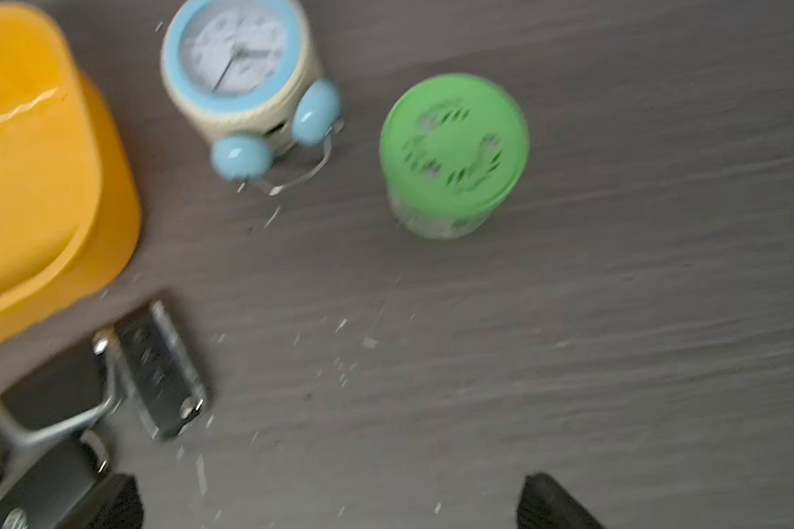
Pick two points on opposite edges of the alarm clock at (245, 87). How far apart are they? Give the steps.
True size ≈ 7.6 cm
Edges: (185, 117), (315, 53)
Apparent size = √((315 - 185)² + (117 - 53)²) = 145 px
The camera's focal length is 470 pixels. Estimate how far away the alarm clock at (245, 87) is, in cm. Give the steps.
Depth = focal length · true size / apparent size = 470 · 7.6 / 145 = 24.6 cm
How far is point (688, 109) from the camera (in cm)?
27.6
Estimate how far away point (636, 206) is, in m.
0.262
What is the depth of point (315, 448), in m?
0.248
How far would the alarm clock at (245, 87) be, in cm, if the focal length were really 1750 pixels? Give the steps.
Depth = focal length · true size / apparent size = 1750 · 7.6 / 145 = 91.7 cm
